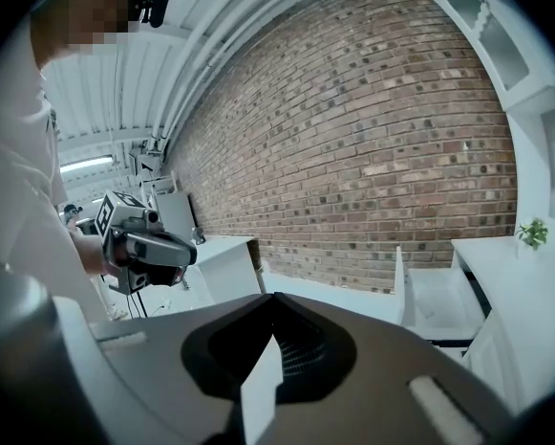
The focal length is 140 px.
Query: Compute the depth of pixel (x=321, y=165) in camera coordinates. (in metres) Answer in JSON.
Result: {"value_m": 0.81}
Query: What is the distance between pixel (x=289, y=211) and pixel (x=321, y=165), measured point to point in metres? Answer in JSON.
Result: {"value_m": 0.39}
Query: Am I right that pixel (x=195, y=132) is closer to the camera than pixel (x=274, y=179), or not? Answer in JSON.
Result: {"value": false}
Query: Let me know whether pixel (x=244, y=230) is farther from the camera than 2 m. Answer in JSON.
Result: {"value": false}
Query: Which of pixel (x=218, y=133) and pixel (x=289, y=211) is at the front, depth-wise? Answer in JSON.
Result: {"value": "pixel (x=289, y=211)"}
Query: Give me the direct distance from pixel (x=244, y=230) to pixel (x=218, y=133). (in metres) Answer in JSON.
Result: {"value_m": 1.06}
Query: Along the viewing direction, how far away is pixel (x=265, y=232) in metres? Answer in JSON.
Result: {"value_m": 1.27}
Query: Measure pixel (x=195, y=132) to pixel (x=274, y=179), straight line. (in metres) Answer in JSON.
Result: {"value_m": 1.52}
